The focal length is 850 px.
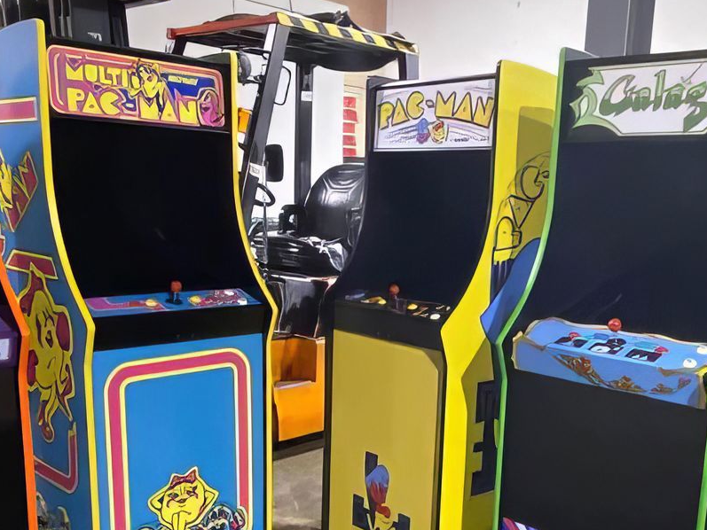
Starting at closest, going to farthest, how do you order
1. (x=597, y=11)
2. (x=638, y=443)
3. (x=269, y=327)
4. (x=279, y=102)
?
1. (x=638, y=443)
2. (x=269, y=327)
3. (x=597, y=11)
4. (x=279, y=102)

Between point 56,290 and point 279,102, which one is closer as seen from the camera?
point 56,290

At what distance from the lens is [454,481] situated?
2702 mm

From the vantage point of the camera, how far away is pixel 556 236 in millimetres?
2523

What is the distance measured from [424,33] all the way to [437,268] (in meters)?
9.95

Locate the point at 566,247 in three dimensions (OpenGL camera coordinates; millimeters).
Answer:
(641, 47, -2518)

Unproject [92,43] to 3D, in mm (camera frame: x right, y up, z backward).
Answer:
(-757, 636, -2711)

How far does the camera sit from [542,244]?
8.19 ft

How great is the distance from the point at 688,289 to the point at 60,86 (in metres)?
1.89

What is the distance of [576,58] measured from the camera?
8.22ft

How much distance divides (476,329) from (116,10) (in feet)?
8.66

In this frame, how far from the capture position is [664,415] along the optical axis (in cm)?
207

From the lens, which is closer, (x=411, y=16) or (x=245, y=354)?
(x=245, y=354)

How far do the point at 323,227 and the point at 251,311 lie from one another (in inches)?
91.0

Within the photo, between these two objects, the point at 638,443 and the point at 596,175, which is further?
the point at 596,175

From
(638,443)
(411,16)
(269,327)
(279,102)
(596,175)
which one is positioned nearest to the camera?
(638,443)

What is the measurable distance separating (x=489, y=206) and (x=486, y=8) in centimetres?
931

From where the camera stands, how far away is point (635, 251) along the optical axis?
2.46 m

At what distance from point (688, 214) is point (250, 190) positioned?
7.84ft

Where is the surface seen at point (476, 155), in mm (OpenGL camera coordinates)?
(421, 357, -2889)

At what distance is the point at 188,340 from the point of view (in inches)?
109

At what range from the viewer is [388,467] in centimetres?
287

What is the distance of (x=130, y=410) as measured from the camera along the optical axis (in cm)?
267
